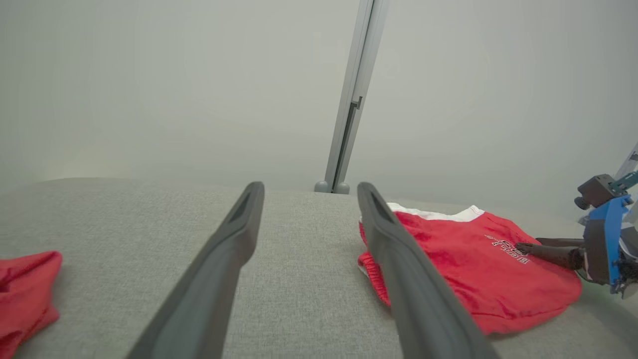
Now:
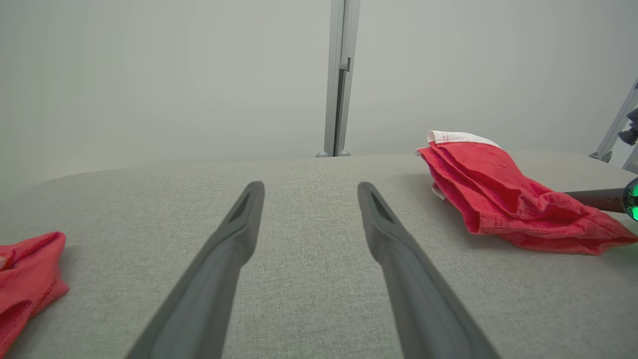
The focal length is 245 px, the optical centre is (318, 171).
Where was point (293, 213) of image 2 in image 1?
[292, 258]
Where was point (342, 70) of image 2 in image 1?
[353, 104]
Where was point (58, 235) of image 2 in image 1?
[54, 255]
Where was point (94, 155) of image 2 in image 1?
[95, 153]
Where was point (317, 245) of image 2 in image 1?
[314, 299]
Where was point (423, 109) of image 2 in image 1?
[425, 154]
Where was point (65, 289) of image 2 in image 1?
[55, 316]
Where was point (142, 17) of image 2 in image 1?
[168, 30]
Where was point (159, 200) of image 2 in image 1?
[159, 224]
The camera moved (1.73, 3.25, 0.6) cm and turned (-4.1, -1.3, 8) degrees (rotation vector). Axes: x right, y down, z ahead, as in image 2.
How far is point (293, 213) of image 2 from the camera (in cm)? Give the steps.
In image 1: (292, 258)
Lens distortion: small
Without the rotation = (292, 258) rotated by (4.1, 1.3, -8) degrees = (309, 241)
Disparity in y = 241 - 213 = 28 px
Pixels from centre = 241 - 171 = 70 px
Depth = (focal length · move down - pixels from centre · move ahead) / disparity = (245 · 3.25 - 70 · 0.6) / 28 = (796.25 - 42) / 28 = 754.25 / 28 = 26.9 cm
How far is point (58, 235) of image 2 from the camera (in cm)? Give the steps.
In image 1: (54, 255)
Lens distortion: too large to triangulate
Depth ≈ 20.5 cm
